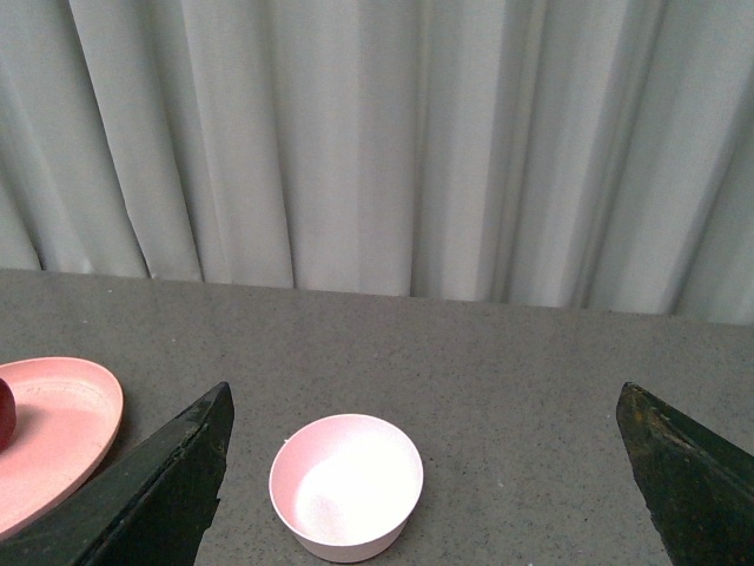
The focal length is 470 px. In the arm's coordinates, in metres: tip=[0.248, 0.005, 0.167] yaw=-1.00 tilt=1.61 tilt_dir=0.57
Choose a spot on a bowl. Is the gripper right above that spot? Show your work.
Bowl: pixel (346, 476)
Where the gripper would land: below the picture
Error right in the picture ≈ -0.045 m
Error up in the picture ≈ 0.218 m
Picture right, in the arm's axes = (cos(yaw), sin(yaw)) = (cos(-1.00), sin(-1.00)) = (0.540, -0.841)
Picture up, in the arm's axes = (-sin(yaw), cos(yaw)) = (0.841, 0.540)
Move = error right × picture right + error up × picture up = -0.045 × (0.540, -0.841) + 0.218 × (0.841, 0.540) = (0.159, 0.156) m
New position = tip + move = (0.248, 0.005) + (0.159, 0.156) = (0.407, 0.161) m
Length of the move = √(0.159² + 0.156²) = 0.223 m
Lined up (within 0.02 m)? 0.223 ≥ 0.02, so no
